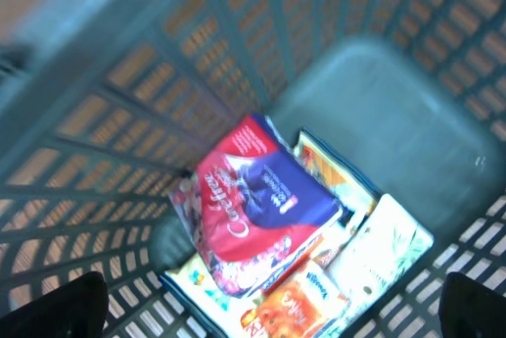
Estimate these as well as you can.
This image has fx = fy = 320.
Projected onto the approach axis, the distance from the fingertips to the orange Kleenex tissue pack comes to 0.14 m.
From the hand's current position, the orange Kleenex tissue pack is to the right.
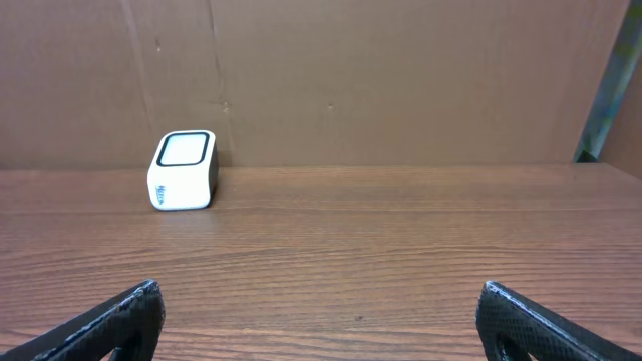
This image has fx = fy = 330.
Projected onto the approach axis, the distance from the fingertips to the small white box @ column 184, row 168 comes to 0.38 m.
From the hand's current position, the small white box is to the left.
